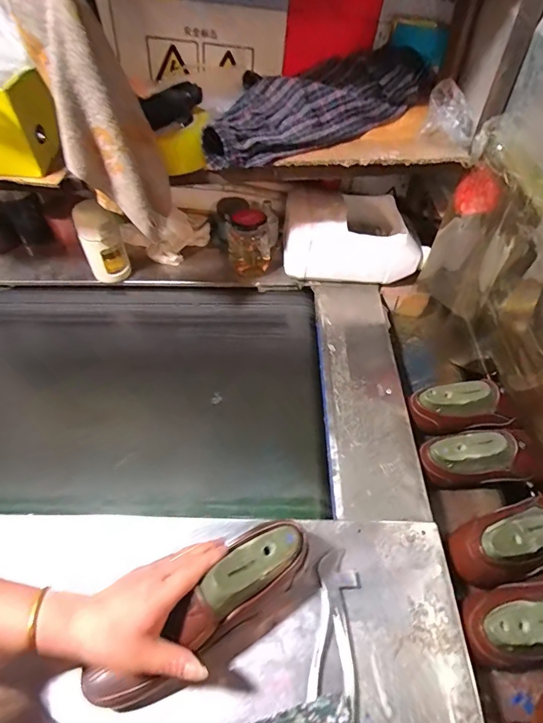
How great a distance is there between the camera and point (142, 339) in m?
0.79

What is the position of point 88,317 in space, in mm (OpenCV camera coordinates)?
(-364, -87, 826)

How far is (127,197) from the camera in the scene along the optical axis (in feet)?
1.81

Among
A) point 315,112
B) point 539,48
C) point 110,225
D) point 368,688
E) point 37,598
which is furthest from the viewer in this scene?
point 110,225

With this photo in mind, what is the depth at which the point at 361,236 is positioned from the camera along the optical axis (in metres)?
0.79

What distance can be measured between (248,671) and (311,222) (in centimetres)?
68.5

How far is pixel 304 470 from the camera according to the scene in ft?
2.01

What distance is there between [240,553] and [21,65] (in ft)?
2.17

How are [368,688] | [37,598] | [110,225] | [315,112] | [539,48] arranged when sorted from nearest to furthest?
1. [37,598]
2. [368,688]
3. [539,48]
4. [315,112]
5. [110,225]

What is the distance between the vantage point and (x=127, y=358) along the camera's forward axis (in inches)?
30.96

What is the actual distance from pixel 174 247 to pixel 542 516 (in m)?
0.83

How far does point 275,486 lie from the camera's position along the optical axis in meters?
0.60

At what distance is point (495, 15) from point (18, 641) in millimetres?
978

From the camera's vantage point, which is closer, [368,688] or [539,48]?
[368,688]

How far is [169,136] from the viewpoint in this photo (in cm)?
60.3

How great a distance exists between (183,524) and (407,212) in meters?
0.81

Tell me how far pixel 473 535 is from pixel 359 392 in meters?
0.26

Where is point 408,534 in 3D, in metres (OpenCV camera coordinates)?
(0.176, 0.223, 0.533)

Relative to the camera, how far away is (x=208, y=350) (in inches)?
29.93

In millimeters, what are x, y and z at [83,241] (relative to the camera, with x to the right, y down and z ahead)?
(-346, -221, 763)

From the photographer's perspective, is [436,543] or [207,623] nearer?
[207,623]

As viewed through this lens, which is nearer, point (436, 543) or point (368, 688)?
point (368, 688)

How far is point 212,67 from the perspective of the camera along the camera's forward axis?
29.75 inches
